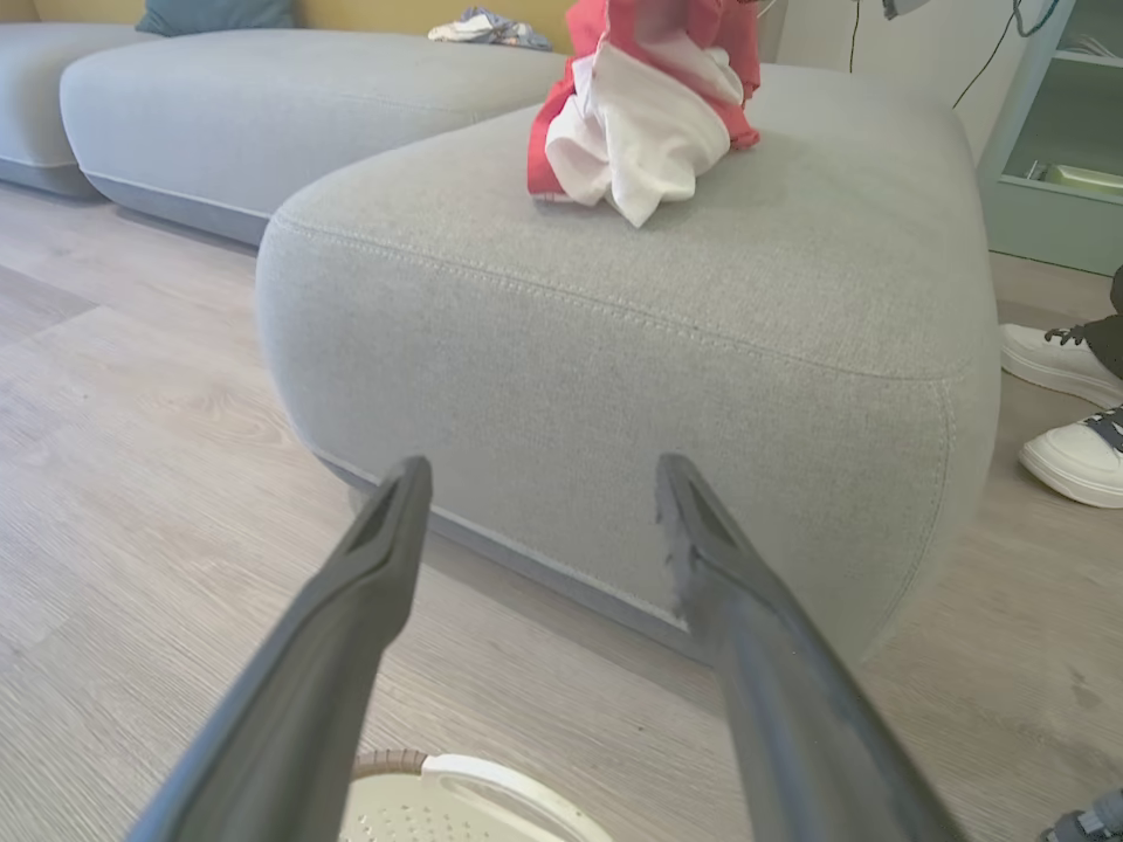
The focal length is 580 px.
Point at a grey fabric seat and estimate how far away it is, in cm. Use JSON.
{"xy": [524, 340], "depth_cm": 35.9}
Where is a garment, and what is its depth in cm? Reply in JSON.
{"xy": [639, 124], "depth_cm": 34.6}
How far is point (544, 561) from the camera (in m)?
0.46
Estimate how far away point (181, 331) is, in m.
0.94
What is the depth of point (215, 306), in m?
1.01
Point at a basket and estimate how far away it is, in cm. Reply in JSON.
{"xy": [447, 796], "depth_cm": 30.9}
